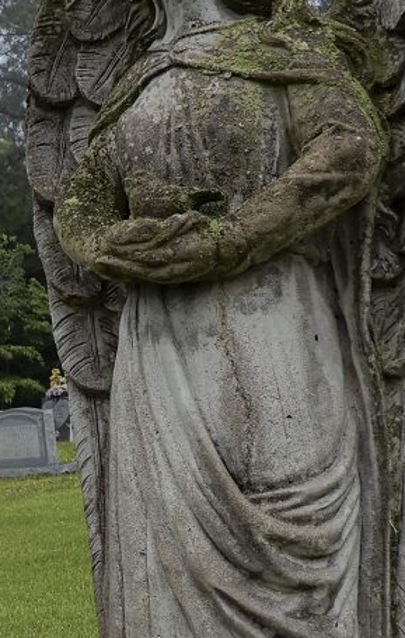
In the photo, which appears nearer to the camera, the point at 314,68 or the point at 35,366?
the point at 314,68

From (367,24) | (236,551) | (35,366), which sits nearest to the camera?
(236,551)

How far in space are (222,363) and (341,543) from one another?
0.39 metres

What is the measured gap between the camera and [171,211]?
188cm

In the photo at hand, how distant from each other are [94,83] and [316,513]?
1020 millimetres

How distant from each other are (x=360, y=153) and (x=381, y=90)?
9.9 inches

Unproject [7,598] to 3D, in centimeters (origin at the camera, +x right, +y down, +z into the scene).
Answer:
(-134, 190, 683)

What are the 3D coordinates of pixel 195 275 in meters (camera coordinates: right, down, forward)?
(-0.01, -0.07, 1.81)

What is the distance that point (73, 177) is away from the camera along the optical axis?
2.06 m

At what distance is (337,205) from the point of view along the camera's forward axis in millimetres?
1824

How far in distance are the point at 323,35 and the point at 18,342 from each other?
90.4 ft

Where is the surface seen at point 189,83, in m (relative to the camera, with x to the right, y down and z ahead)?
(-0.02, -0.42, 1.97)

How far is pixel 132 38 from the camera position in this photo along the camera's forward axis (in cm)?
222

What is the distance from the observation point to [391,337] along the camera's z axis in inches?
79.6

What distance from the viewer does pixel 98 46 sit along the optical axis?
2233 millimetres

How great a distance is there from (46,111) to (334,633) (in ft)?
4.03

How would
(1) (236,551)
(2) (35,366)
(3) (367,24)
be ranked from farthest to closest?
(2) (35,366) → (3) (367,24) → (1) (236,551)

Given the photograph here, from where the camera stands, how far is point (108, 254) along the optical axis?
1861mm

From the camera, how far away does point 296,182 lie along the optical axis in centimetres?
180

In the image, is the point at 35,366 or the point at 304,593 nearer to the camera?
the point at 304,593

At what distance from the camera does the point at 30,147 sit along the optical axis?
7.37ft

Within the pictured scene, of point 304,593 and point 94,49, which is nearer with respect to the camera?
point 304,593

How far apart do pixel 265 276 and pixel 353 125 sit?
0.30 meters
